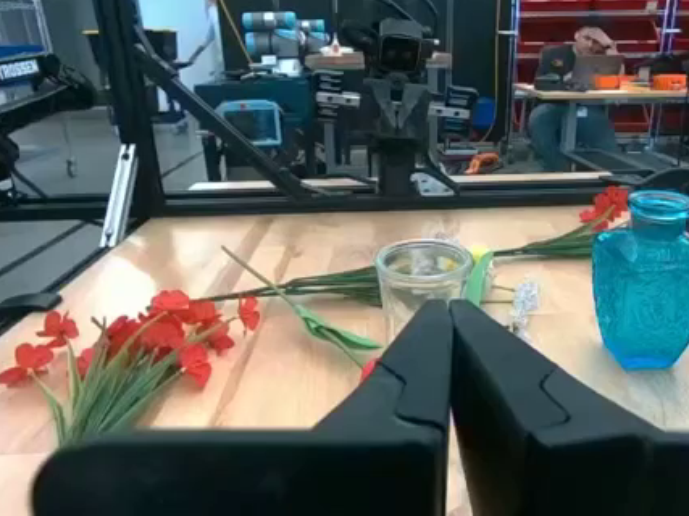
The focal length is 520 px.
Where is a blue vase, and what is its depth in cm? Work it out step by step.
Location: (655, 271)
Endpoints: (655, 191), (655, 368)
Size in the image = 368 - 191 = 177 px
Physical size ~ 13.1 cm
Depth = focal length * physical size / size in the image = 520 * 13.1 / 177 = 38.5 cm
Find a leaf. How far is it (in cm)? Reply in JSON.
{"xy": [486, 257], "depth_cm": 55.2}
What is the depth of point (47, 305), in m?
0.496
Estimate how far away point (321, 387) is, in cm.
38.1
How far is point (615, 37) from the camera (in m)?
4.483
